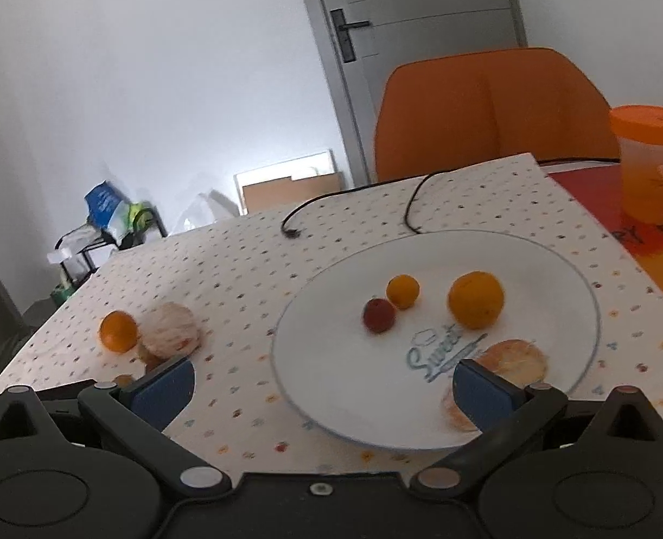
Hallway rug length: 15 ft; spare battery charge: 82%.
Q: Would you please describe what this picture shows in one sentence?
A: A black gripper with two fingers faces a table with a speckled pattern, where round items sit on and beside a large white plate, with an orange chair and a grey door behind.
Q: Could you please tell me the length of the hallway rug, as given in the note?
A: The hallway rug is 15 ft long.
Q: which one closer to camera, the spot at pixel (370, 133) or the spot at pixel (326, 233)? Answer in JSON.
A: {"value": "spot at pixel (326, 233)"}
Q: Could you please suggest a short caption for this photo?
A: Gripper over a tabletop scene
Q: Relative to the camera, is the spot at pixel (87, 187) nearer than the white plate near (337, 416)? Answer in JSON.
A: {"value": false}
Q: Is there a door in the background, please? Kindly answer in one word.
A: Yes
